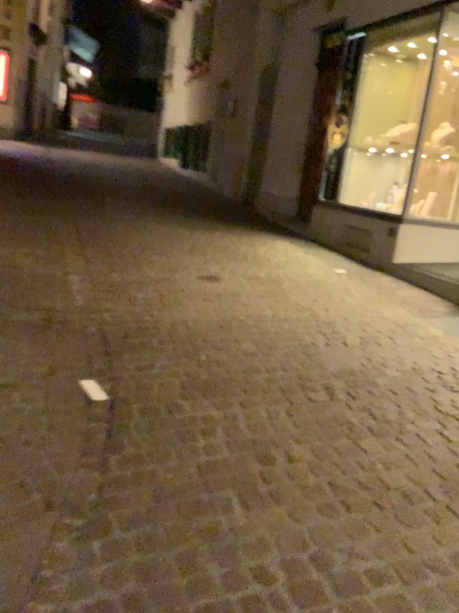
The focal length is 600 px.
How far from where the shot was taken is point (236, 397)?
272 centimetres

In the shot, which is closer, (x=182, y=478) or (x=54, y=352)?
(x=182, y=478)

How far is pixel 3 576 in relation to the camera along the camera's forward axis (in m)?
1.65

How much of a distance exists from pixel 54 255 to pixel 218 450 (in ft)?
9.26

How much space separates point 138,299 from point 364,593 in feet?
8.42

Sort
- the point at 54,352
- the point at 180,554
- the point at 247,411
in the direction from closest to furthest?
1. the point at 180,554
2. the point at 247,411
3. the point at 54,352

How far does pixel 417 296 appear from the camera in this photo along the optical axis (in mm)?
4744

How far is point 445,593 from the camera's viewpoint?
5.48 ft

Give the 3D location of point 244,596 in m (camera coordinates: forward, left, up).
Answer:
(1.63, -0.04, -0.78)

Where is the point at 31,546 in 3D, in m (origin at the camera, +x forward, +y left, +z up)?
(1.76, 0.57, -0.69)

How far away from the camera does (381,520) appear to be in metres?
1.96

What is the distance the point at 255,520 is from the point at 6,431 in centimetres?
99

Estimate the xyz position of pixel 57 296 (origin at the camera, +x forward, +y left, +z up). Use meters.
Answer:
(3.72, 1.06, 0.06)

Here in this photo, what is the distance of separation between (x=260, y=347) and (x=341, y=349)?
469 millimetres

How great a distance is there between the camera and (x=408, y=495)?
6.90 ft

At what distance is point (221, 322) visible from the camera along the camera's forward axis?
12.0 feet

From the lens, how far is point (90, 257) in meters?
4.71

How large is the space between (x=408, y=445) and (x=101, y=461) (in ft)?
3.97

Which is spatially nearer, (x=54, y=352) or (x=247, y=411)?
(x=247, y=411)

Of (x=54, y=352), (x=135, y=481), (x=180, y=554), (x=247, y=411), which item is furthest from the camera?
(x=54, y=352)

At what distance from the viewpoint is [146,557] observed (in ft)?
5.76

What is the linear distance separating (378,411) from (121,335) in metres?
1.42

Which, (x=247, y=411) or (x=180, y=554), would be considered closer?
(x=180, y=554)
